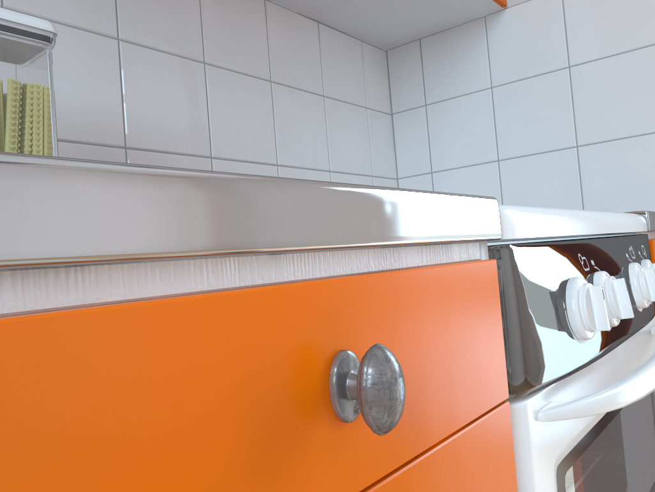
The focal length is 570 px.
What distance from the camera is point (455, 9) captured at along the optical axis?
4.60 ft

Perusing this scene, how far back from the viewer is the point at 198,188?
0.21 meters

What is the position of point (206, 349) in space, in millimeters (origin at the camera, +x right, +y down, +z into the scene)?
(-45, 38, 209)

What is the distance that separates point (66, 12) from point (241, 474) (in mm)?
890

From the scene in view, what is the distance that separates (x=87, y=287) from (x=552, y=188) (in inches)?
52.8

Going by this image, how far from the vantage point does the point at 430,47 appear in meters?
1.55

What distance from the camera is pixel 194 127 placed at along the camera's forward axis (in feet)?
3.50

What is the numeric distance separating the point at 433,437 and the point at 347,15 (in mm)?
1240

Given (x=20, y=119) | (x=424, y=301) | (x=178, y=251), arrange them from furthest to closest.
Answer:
(x=20, y=119), (x=424, y=301), (x=178, y=251)

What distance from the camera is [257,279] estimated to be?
249 millimetres

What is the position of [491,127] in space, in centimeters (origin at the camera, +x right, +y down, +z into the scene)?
(42, -30, 145)

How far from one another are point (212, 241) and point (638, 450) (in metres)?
0.75

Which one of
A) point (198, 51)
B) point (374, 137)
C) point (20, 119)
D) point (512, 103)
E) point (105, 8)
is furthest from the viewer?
point (374, 137)

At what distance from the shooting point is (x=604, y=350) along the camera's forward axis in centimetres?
59

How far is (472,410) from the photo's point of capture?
14.9 inches

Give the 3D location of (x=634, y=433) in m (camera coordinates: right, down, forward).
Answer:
(0.39, 0.24, 0.75)

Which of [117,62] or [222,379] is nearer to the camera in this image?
[222,379]

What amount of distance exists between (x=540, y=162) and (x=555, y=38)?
0.95 feet

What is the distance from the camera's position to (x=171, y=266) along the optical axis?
21 centimetres

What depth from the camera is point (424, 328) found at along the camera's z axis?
1.10ft

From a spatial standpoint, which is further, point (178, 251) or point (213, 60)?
point (213, 60)

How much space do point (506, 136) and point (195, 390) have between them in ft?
4.47
